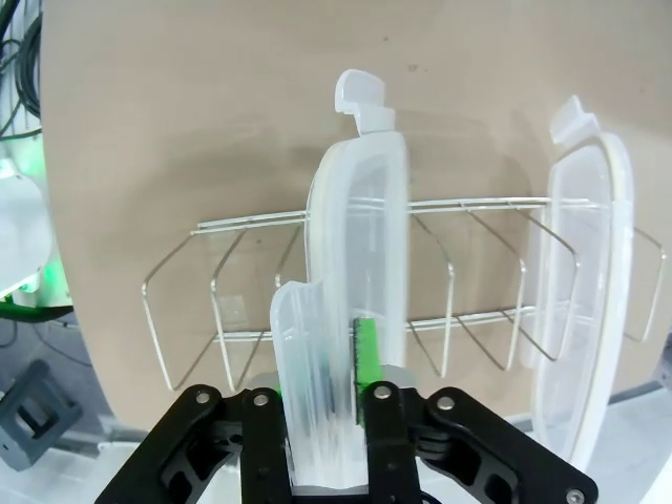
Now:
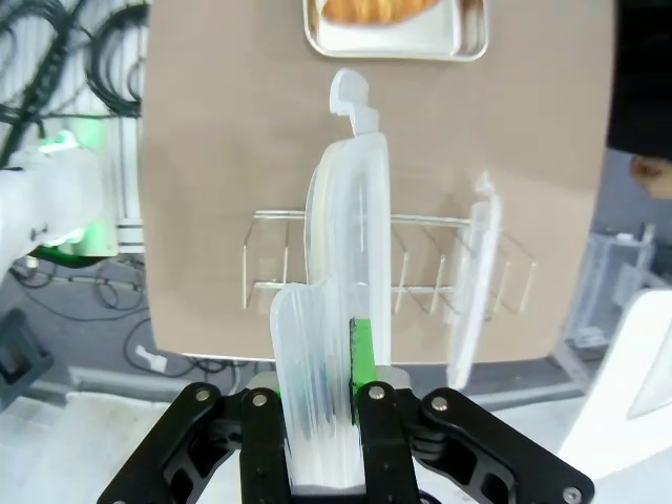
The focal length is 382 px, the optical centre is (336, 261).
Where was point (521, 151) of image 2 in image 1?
[600, 82]
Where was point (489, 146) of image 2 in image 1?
[556, 75]
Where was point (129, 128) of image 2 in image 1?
hidden
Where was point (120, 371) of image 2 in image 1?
hidden
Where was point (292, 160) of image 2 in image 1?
[243, 134]
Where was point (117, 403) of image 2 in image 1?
hidden
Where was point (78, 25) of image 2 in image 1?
[9, 38]
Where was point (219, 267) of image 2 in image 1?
[167, 315]
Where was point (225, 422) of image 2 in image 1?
on the gripper
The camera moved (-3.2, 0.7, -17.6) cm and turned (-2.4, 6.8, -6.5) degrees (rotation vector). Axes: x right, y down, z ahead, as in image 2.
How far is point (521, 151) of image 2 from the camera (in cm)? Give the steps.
Match in image 1: (600, 82)
Lens distortion: too large to triangulate
Depth by eye ≈ 42.0 cm
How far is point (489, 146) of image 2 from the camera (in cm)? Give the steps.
Match in image 1: (556, 75)
Lens distortion: too large to triangulate
Depth by eye ≈ 41.5 cm
